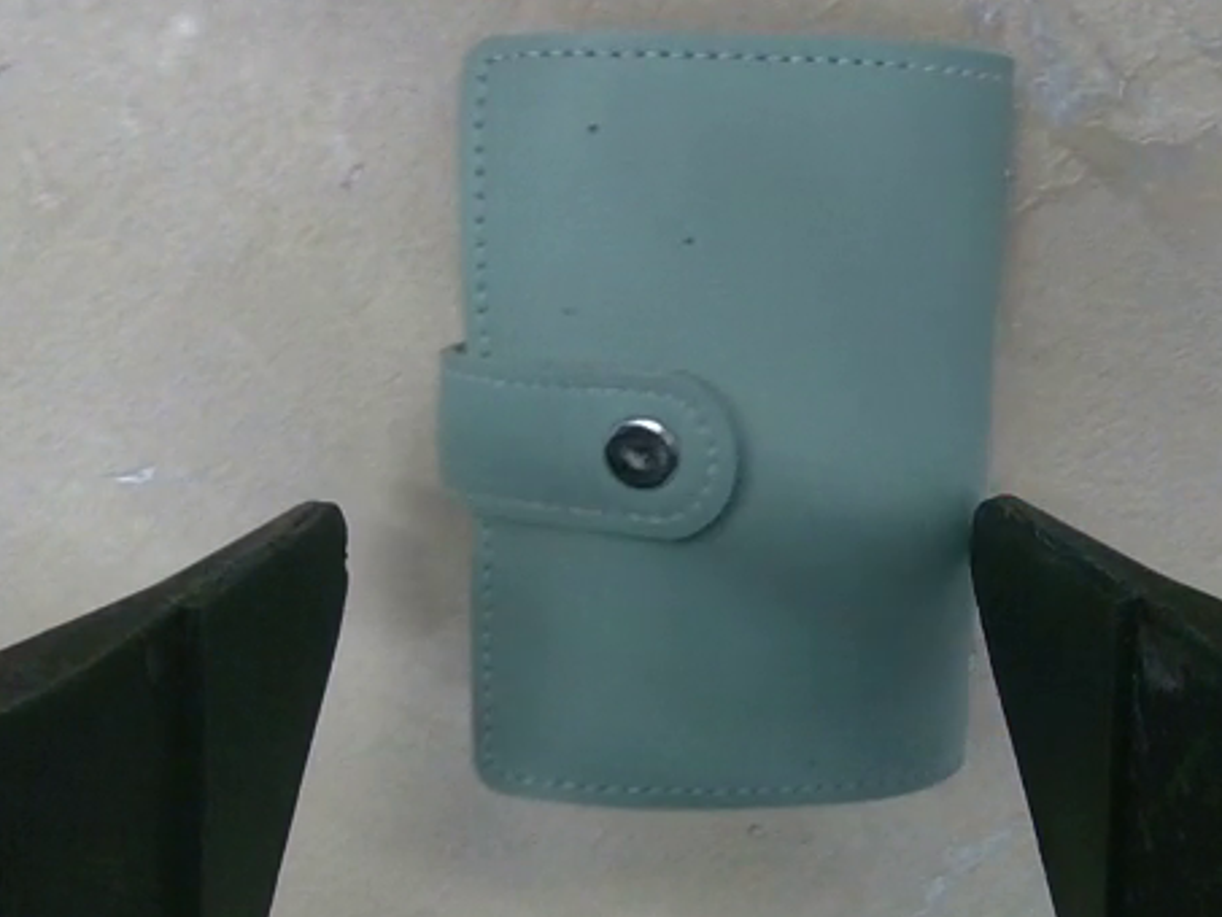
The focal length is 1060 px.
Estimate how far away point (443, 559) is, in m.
0.17
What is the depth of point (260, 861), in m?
0.12
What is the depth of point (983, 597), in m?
0.14
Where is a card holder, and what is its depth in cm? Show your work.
Position in the image: (718, 376)
Opposite edges: (684, 804), (743, 40)
Size in pixels = sqrt((743 - 684)^2 + (804 - 40)^2) = 766 px
Real size ≈ 10.3 cm
Distance from the camera = focal length * real size / size in pixels = 1060 * 10.3 / 766 = 14.3 cm
